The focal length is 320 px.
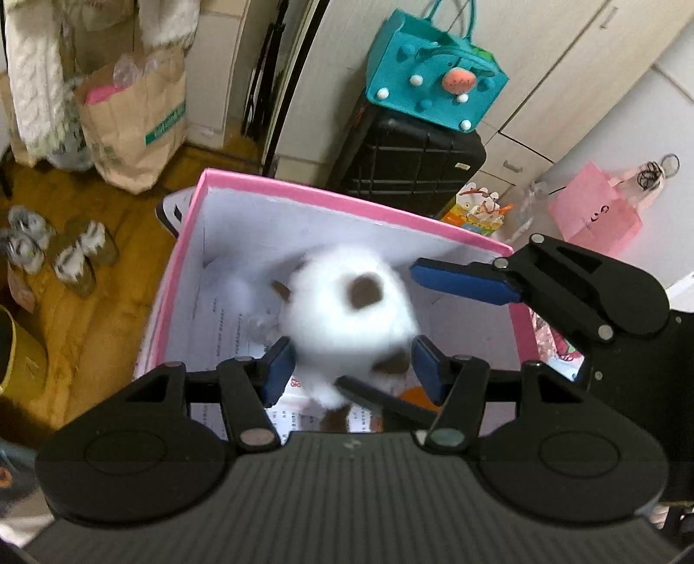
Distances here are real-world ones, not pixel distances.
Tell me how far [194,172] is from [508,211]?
1.205 metres

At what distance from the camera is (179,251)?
12.2cm

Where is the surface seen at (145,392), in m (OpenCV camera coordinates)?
(-0.058, 0.035, 0.074)

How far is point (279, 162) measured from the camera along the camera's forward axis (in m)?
1.043

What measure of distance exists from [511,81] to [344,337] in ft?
3.216

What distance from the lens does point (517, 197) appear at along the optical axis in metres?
1.153

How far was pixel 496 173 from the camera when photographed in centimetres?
112.1

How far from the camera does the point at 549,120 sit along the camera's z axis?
869mm

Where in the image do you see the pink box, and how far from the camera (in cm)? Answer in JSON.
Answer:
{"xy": [347, 204], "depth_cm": 17.1}

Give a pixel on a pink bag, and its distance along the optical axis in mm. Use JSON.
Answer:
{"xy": [594, 213], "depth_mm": 803}

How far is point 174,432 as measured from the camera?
5.6 cm

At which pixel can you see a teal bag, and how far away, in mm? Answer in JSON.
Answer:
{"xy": [434, 74], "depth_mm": 588}

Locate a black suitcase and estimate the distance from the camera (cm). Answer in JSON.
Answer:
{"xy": [411, 160], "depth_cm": 76.5}

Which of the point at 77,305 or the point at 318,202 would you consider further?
the point at 77,305

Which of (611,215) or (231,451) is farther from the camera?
(611,215)

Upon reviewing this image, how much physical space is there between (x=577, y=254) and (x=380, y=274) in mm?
99

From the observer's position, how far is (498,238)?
4.094ft

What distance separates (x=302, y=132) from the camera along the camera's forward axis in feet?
3.066

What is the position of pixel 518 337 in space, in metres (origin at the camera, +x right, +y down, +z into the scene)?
(0.112, 0.046, 0.191)

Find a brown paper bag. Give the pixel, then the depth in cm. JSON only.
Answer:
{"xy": [133, 116], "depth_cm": 57.4}

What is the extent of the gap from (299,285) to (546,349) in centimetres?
27.7

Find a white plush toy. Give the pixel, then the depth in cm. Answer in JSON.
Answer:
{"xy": [347, 317], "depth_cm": 13.5}

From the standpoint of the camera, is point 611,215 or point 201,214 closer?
point 201,214
